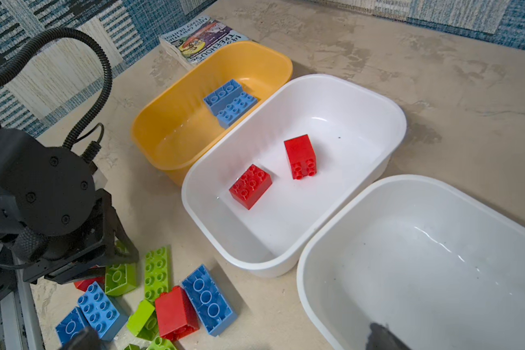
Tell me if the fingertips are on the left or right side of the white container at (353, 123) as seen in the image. left
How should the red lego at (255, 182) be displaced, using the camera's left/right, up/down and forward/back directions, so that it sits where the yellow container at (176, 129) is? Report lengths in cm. left: 12.7, then up: 8.9, then forward: 13.3
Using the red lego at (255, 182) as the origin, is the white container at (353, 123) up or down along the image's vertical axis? up
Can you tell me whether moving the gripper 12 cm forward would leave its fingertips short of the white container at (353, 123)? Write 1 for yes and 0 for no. 1
